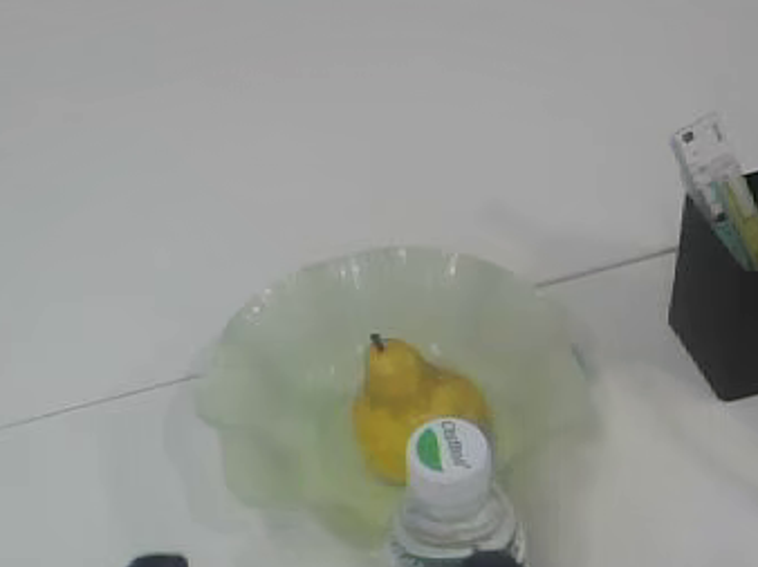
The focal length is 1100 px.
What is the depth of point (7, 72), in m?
1.010
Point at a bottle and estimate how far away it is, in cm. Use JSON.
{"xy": [456, 514], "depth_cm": 41.9}
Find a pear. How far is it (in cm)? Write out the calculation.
Location: (411, 391)
Edge pixels: (355, 426), (456, 372)
Size in pixels = √((456 − 355)² + (426 − 372)²) = 115 px
Physical size ≈ 6.2 cm
Distance = focal length × physical size ÷ size in pixels = 1100 × 6.2 ÷ 115 = 59.3 cm
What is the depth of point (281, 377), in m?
0.669
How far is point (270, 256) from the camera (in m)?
0.782
